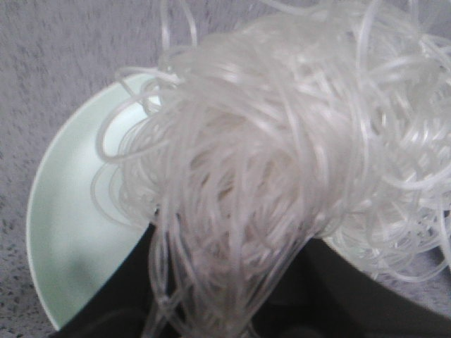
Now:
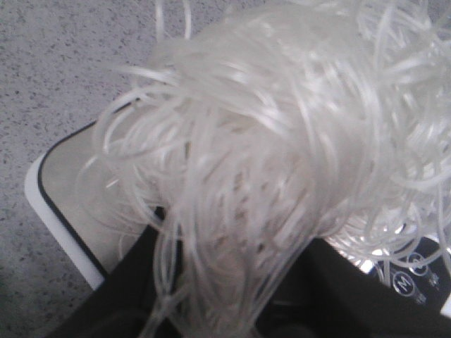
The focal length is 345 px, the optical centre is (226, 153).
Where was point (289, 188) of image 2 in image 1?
moved
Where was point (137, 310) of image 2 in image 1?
on the gripper
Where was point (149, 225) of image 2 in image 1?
on the gripper
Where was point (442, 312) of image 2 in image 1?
out of view
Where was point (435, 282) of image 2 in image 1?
out of view
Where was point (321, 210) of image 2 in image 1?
moved
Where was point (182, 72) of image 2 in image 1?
moved
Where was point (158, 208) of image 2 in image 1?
on the gripper
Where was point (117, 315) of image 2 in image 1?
on the gripper
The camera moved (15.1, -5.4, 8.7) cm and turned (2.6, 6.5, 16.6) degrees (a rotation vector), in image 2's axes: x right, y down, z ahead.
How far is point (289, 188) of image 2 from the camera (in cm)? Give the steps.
In image 1: it moved, so can't triangulate
Depth ≈ 9.9 cm
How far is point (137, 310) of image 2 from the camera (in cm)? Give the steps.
In image 1: it moves with the camera, so can't triangulate
Depth ≈ 6.9 cm
